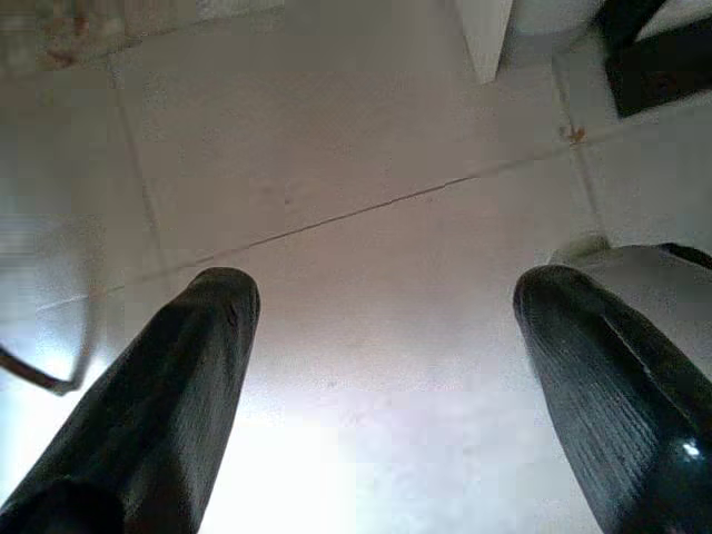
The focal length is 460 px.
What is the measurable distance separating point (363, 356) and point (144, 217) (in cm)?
35.4

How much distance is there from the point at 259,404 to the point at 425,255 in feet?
0.962

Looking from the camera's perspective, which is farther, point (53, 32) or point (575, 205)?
point (53, 32)

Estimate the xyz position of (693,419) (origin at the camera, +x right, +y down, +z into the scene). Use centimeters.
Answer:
(4.1, 2.0, 5.5)

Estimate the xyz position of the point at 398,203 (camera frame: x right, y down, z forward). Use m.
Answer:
(0.049, -0.073, 0.566)

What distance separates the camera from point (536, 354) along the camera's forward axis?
96 millimetres

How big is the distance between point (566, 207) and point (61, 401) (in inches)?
28.63

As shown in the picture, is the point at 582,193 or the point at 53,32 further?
the point at 53,32

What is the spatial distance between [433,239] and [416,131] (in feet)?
0.443

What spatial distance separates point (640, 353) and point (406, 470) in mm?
563

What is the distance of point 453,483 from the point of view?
1.841 feet

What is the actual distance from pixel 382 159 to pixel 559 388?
507 mm

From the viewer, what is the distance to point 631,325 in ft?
0.232

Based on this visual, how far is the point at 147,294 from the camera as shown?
0.621 metres

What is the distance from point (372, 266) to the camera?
1.882ft

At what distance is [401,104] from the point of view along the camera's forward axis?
1.848 feet

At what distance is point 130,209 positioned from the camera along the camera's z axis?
0.625m

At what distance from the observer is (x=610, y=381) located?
6.7 cm

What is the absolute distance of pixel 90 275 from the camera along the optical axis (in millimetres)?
636

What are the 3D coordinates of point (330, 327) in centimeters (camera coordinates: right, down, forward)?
(-3.7, 8.5, 58.3)
